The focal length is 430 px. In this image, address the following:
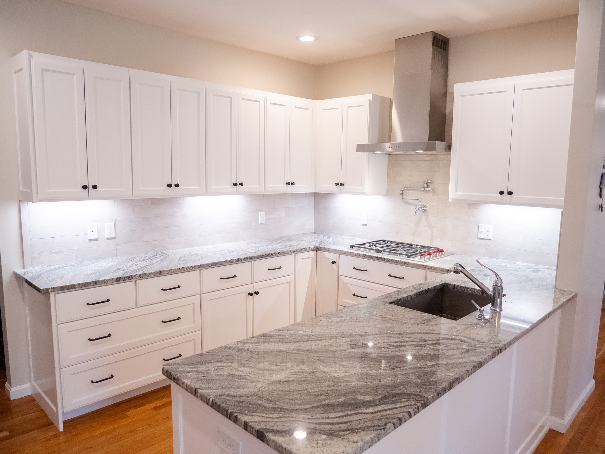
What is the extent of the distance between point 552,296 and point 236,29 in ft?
9.62

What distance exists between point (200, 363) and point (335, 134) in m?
2.98

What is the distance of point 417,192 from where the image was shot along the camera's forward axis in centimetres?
392

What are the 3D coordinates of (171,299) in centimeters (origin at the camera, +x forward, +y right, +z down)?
(301, -92, 51)

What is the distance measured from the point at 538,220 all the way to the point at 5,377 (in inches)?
164

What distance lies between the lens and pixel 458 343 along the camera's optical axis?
1706 mm

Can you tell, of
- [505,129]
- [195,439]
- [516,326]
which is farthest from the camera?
[505,129]

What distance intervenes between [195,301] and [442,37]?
290 cm

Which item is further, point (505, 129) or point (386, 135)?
point (386, 135)

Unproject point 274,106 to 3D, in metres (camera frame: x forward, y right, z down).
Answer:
(3.87, -0.25, -1.08)

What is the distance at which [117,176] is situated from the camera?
2.97 meters

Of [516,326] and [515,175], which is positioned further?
[515,175]

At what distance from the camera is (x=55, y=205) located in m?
3.00

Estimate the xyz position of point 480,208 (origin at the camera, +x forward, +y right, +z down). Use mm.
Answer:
(3528, 1460, -151)

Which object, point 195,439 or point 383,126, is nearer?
point 195,439

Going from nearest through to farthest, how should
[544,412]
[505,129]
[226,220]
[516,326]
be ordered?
[516,326] < [544,412] < [505,129] < [226,220]

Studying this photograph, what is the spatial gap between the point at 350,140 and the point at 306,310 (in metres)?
1.62

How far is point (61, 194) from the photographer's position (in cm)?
274

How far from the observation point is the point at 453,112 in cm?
328

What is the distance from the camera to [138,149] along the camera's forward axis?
10.00 ft

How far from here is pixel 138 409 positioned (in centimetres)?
286

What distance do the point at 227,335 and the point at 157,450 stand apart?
1.05 metres

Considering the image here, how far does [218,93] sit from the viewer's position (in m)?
3.45
